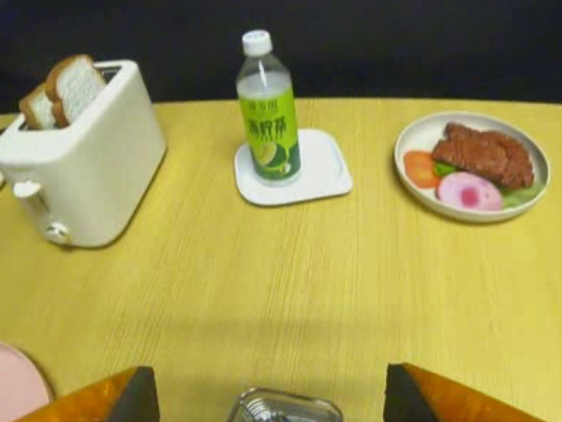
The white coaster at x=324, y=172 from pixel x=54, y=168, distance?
12.6 inches.

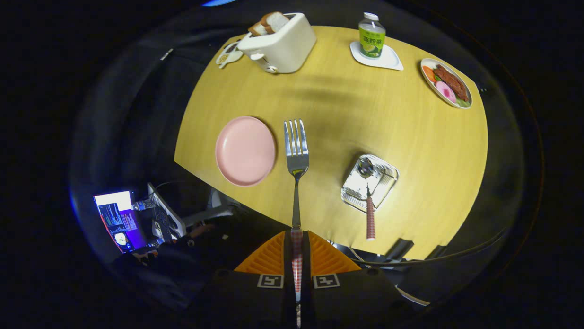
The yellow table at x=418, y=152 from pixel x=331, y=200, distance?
9.9 inches.

